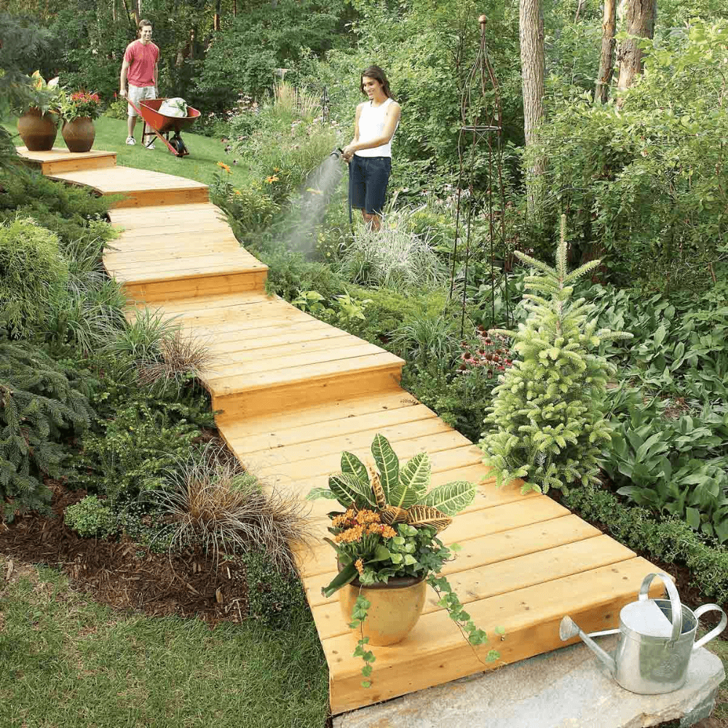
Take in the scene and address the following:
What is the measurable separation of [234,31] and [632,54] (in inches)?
428

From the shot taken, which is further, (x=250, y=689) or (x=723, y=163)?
(x=723, y=163)

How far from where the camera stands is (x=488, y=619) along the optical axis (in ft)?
8.73

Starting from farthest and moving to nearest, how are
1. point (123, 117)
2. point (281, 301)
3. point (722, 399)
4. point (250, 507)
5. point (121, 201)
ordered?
point (123, 117)
point (121, 201)
point (281, 301)
point (722, 399)
point (250, 507)

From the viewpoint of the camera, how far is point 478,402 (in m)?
4.16

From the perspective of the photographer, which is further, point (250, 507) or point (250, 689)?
point (250, 507)

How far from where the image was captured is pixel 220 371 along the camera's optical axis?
4203 mm

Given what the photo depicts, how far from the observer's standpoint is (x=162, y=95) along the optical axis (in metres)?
14.1

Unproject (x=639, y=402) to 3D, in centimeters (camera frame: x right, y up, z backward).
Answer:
(150, -21, -411)

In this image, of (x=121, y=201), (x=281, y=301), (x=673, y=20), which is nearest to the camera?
(x=281, y=301)

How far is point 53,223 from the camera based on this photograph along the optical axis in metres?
5.17

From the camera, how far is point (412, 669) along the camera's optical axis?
8.20ft

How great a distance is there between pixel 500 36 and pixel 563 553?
7803 mm

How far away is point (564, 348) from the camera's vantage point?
3.28 m

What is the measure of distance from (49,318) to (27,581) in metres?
1.70

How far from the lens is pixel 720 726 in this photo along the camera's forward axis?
8.48 feet

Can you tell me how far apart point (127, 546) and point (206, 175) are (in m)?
6.03

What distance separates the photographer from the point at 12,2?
14.5 metres

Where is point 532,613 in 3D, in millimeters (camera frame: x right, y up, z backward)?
(598, -885, -2684)

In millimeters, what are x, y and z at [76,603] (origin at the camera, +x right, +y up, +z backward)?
(-1100, -914, -2889)

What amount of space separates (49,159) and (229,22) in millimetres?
9133

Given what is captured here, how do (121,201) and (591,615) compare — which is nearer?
(591,615)

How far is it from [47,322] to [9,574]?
64.8 inches
